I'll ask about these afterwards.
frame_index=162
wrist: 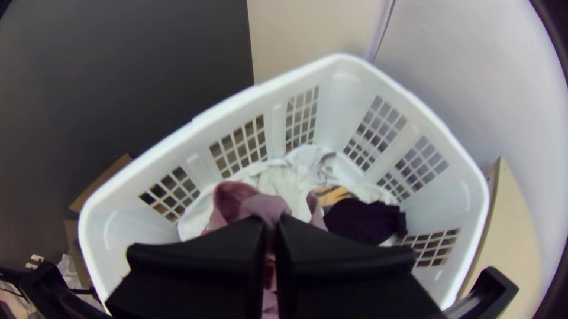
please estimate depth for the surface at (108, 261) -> ~186 millimetres
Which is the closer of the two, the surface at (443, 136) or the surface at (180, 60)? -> the surface at (443, 136)
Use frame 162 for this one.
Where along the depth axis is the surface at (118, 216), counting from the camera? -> ~233 millimetres
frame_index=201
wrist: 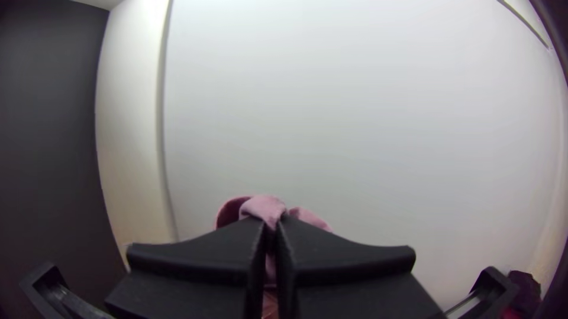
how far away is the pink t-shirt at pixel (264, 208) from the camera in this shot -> ~97 millimetres
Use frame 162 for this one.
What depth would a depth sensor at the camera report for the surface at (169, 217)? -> ~324 millimetres
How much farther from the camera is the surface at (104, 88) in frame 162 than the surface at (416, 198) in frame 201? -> 70 millimetres
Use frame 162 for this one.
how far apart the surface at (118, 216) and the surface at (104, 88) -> ~586 millimetres
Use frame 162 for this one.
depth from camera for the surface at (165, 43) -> ~585 millimetres
